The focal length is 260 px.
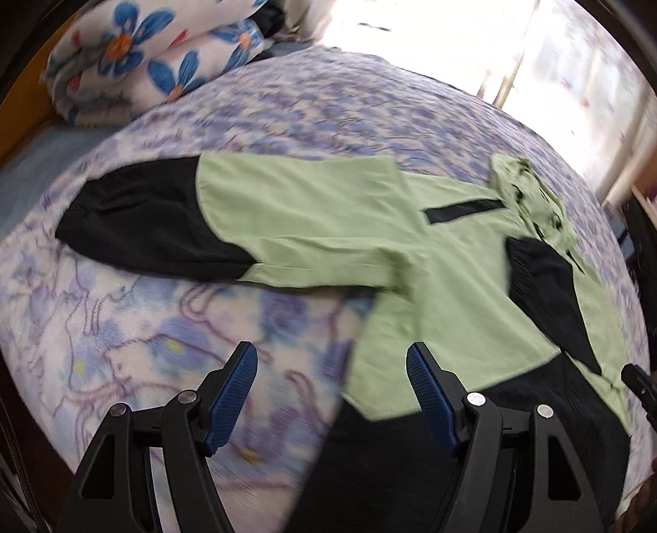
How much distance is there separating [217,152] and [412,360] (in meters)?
0.364

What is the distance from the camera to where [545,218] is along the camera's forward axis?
1.232ft

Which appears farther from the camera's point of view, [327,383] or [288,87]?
[288,87]

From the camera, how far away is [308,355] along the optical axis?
18.7 centimetres

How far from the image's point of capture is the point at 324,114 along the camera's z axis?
0.450 m

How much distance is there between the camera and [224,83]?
50.5 centimetres

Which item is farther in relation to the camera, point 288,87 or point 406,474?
point 288,87

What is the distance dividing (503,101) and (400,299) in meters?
1.375

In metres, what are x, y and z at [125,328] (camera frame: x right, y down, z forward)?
(-0.163, 0.047, 0.156)

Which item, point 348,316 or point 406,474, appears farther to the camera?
point 348,316

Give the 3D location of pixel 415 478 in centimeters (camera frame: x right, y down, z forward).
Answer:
(5.8, 13.9, 12.2)

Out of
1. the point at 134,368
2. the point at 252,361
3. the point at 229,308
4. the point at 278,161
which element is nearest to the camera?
the point at 252,361

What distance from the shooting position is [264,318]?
0.651ft

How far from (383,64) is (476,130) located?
0.629m

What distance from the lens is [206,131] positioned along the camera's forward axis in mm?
363

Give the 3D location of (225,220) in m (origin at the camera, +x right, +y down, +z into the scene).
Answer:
(-0.106, -0.048, 0.252)

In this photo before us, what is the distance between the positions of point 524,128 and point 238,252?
1280 mm

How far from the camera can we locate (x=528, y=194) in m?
0.395

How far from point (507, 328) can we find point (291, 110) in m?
0.499

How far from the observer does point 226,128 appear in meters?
0.371

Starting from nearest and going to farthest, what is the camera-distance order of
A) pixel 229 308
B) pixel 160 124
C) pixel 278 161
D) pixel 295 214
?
pixel 229 308 < pixel 295 214 < pixel 278 161 < pixel 160 124

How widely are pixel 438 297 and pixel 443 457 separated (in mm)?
139

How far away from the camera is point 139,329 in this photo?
0.525 feet
